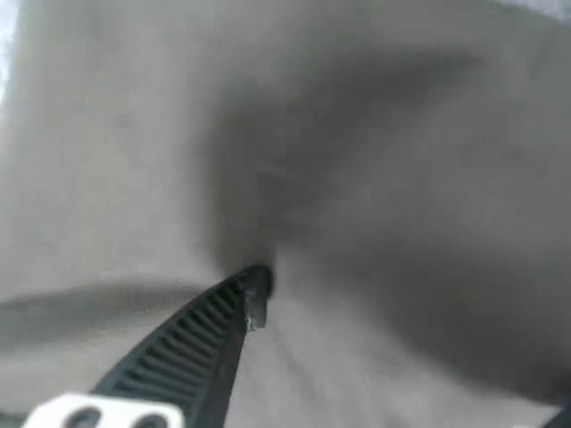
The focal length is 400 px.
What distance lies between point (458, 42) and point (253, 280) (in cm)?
8.5

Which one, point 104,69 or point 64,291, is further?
point 64,291

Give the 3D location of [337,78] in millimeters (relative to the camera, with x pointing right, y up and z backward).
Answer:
(11, 35, -104)

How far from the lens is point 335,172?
0.373 ft

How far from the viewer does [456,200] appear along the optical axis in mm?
110

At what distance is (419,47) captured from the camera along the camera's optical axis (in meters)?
0.098

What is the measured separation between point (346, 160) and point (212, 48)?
1.84 inches

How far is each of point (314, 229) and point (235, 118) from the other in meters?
0.040

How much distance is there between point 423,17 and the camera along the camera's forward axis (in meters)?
0.095

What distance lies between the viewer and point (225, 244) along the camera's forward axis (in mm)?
127

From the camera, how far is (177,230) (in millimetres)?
127

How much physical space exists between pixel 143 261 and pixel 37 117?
0.175 feet

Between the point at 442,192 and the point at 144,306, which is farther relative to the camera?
the point at 144,306

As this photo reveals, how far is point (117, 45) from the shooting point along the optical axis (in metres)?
0.110

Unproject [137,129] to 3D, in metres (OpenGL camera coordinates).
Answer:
(-0.046, 0.025, -0.118)

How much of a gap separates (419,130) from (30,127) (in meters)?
0.113

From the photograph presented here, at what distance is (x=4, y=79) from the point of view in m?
0.117

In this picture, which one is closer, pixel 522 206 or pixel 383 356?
pixel 522 206

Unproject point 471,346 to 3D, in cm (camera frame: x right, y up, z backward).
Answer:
(5.4, -4.0, -12.3)

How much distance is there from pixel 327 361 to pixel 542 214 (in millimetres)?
79

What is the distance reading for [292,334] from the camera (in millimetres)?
134
